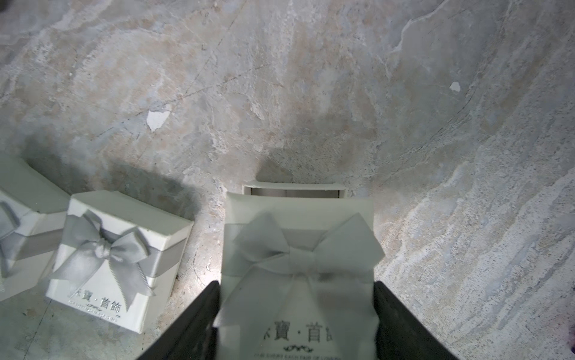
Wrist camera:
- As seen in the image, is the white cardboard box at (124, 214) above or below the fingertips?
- In the image, the white cardboard box at (124, 214) is above the fingertips.
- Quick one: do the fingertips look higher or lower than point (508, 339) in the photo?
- In the photo, the fingertips appear higher than point (508, 339).
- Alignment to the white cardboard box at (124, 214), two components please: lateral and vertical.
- 12.1 cm left and 0.2 cm up, roughly.
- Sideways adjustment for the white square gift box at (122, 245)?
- Probably 11.8 cm left.
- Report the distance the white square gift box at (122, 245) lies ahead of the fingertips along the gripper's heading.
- Estimated 4.1 cm.
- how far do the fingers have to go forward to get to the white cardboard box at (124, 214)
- Close to 5.4 cm.
